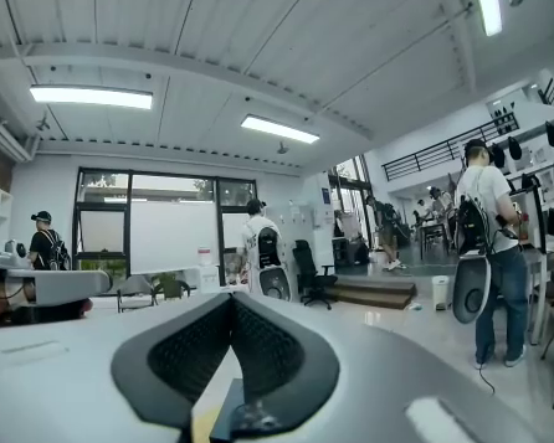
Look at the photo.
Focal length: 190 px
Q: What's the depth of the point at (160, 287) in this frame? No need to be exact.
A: 2.3m.
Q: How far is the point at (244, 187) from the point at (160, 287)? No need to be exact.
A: 2.5m.
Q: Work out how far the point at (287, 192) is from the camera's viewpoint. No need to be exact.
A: 4.3m.
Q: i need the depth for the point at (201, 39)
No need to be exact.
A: 1.0m.
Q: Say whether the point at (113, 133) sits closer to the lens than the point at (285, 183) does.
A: Yes.
